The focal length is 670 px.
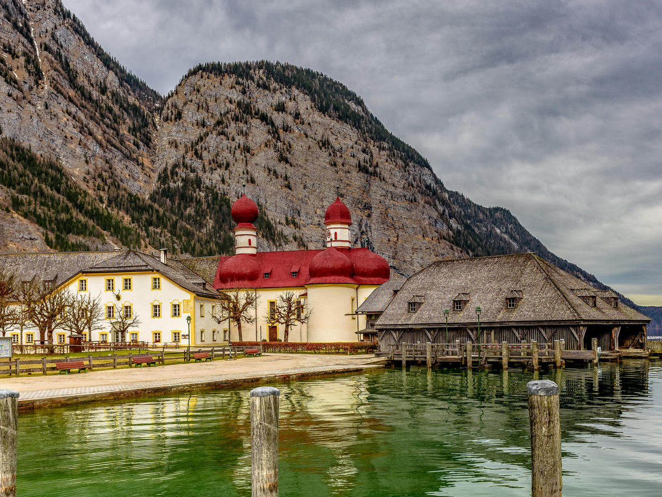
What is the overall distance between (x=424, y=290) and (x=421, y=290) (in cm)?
31

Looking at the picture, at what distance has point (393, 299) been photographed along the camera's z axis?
6452cm

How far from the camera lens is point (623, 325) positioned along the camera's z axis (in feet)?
191

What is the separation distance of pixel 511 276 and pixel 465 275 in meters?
5.03

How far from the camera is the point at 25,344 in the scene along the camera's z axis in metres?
64.6

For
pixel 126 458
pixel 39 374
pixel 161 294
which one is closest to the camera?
pixel 126 458

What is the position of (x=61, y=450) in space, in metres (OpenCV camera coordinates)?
(-8.52, 6.44, 22.07)

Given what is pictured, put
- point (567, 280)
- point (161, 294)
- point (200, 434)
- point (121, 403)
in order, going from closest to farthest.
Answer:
1. point (200, 434)
2. point (121, 403)
3. point (567, 280)
4. point (161, 294)

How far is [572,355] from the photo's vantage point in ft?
162

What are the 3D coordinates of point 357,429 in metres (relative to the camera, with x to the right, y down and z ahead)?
(1.04, 6.76, 25.02)

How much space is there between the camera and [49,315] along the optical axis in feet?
218

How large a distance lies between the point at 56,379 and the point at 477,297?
34.2 meters

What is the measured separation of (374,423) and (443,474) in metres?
8.63

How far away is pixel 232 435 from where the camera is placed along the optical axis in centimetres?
2405

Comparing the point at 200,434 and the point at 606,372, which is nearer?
the point at 200,434

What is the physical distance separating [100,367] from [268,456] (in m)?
42.8

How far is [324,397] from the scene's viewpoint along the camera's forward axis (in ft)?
115

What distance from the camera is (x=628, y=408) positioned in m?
29.7

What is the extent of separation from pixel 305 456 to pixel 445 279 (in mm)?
45009

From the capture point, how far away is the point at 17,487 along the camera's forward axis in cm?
1783

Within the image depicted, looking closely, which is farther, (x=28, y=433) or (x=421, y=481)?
(x=28, y=433)

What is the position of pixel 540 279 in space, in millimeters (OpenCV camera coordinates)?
(18153, 2665, 56762)

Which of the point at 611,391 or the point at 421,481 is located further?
the point at 611,391
